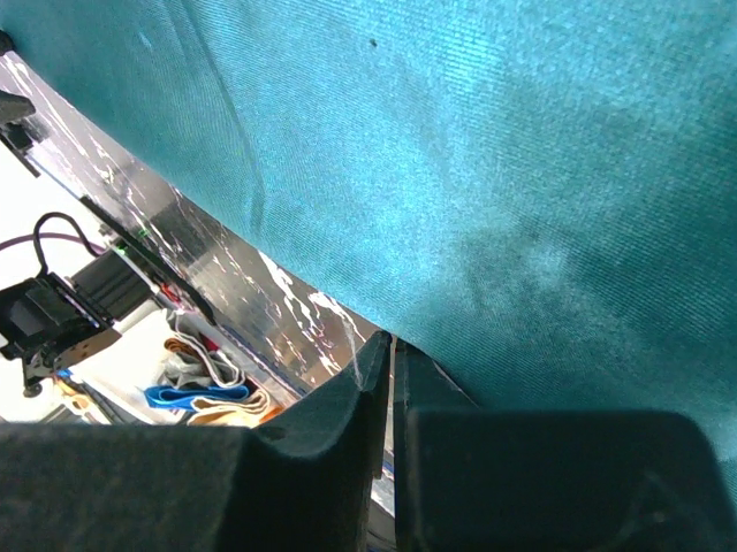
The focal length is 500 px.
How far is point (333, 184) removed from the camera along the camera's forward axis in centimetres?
11.4

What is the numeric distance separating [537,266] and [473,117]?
27mm

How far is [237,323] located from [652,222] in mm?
394

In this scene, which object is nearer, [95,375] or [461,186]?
[461,186]

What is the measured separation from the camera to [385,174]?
97 millimetres

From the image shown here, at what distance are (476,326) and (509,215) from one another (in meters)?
0.04

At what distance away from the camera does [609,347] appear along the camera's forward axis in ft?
0.26

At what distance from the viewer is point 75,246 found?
23.20 inches

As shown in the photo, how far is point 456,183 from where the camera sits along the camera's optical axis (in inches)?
3.29

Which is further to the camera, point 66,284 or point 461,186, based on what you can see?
point 66,284

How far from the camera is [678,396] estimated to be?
7.6 centimetres

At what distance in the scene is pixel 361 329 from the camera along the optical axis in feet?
0.60

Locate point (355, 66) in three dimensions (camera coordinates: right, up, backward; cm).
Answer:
(-0.2, 3.5, -8.3)

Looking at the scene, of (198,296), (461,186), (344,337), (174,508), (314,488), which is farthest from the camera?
(198,296)

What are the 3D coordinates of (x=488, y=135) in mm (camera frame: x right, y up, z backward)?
(18, 21, -72)

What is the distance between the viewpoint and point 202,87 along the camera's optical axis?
0.416 ft

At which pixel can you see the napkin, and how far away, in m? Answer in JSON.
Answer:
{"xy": [572, 173], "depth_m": 0.065}

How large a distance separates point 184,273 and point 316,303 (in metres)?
0.26
